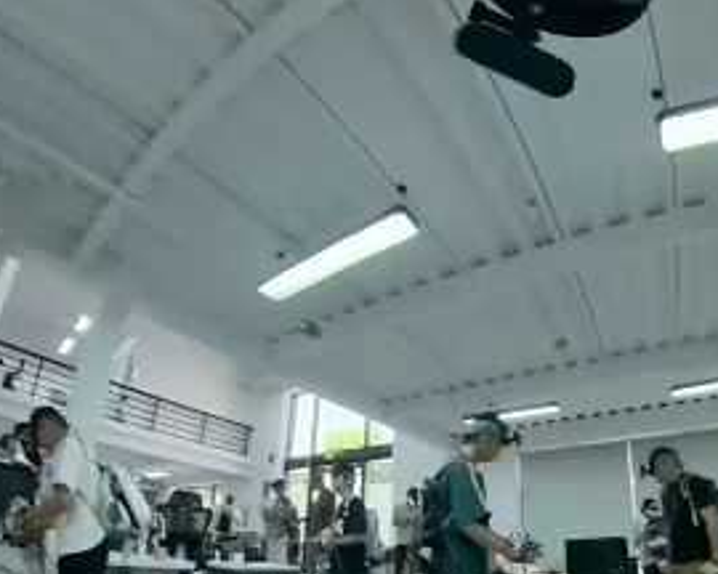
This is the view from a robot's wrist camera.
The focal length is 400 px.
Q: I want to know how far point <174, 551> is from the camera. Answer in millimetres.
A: Somewhere near 2941 mm.
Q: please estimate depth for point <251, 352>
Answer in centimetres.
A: 373.6 cm or so.
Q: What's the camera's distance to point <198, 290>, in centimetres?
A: It's 334.1 cm away.
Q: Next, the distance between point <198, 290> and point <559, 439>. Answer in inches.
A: It's about 177.0 in.
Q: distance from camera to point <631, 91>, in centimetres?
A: Roughly 164.2 cm.
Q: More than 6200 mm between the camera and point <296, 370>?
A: No
